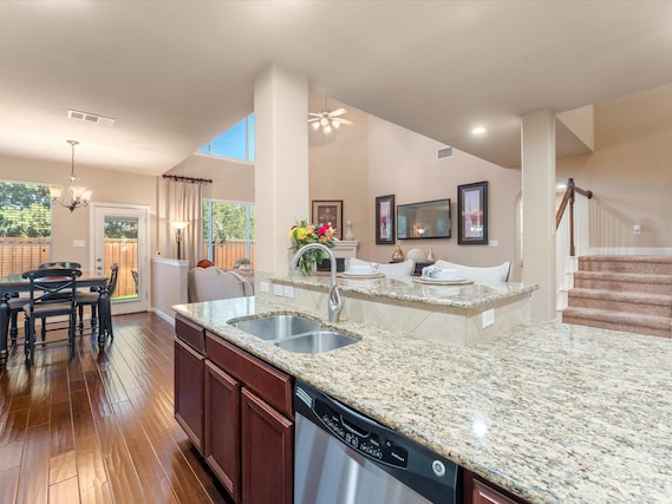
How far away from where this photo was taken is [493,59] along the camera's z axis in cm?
254

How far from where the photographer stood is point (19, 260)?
5366 millimetres

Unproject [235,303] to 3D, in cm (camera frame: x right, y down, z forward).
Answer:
(-67, 35, 233)

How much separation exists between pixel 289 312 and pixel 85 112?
3258 mm

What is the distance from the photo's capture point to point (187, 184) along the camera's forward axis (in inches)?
260

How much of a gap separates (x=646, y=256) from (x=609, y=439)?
5.25m

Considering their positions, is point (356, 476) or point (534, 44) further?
point (534, 44)

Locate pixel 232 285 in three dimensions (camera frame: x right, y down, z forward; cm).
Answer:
(-148, 47, 495)

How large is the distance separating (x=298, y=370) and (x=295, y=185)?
1840 mm

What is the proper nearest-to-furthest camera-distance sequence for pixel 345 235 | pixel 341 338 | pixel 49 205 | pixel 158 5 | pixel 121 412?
1. pixel 341 338
2. pixel 158 5
3. pixel 121 412
4. pixel 49 205
5. pixel 345 235

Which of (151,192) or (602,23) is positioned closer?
(602,23)

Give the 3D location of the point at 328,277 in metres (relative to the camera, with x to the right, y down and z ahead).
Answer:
(-0.05, 0.18, 2.33)

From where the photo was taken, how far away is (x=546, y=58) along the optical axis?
2.51 m

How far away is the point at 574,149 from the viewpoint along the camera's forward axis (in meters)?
4.91

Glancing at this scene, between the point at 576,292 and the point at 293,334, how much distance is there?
3780 mm

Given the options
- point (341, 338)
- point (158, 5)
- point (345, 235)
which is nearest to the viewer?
point (341, 338)

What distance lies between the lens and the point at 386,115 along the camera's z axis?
3568 millimetres

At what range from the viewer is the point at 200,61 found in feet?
8.52

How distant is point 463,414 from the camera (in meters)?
0.82

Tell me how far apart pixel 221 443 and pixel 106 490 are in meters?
0.70

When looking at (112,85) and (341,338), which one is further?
(112,85)

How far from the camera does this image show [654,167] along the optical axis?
4606 mm

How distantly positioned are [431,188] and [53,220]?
6.68 meters
